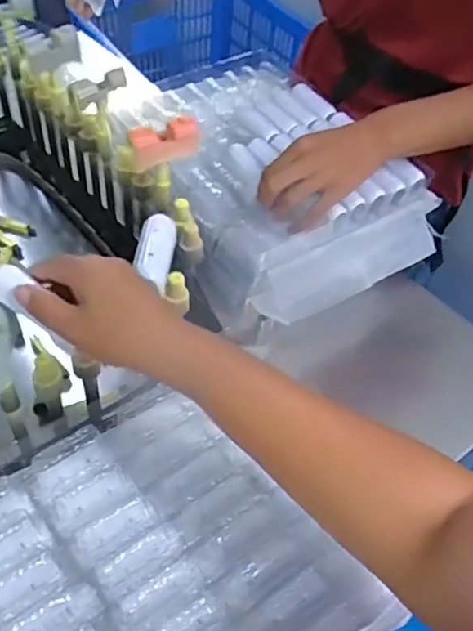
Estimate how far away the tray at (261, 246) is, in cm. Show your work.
Edge pixels: (251, 53), (331, 306)
Real size: about 35.6 cm
Size in the image = sqrt((331 - 251)^2 + (306 - 53)^2) = 265 px
Focal length: about 600 px
Distance from the camera = focal length * real size / size in the image = 600 * 35.6 / 265 = 80.6 cm
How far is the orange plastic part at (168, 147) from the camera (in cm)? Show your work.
Edge pixels: (132, 150), (200, 132)
Real size: about 7.2 cm
Size in the image = sqrt((200 - 132)^2 + (150 - 132)^2) = 70 px
Distance from the camera = focal length * real size / size in the image = 600 * 7.2 / 70 = 61.7 cm
